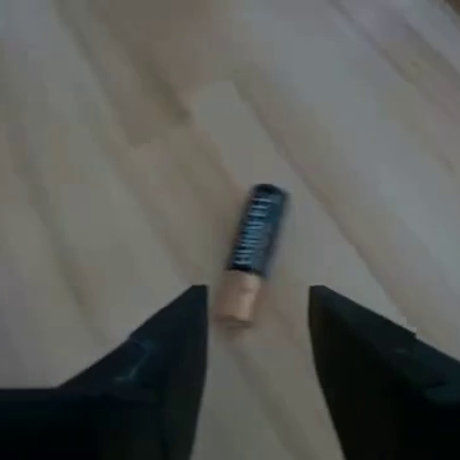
In this image, is the black-and-copper Duracell battery narrower than 3 cm? (Y/N)
Answer: Y.
If you measured the black-and-copper Duracell battery with a tape, what would you get along its longest side (cm)? A rough figure will do.
Answer: 5
Estimate the camera's range to the black-and-copper Duracell battery. Give it in cm. A rough figure will do.
Answer: 14
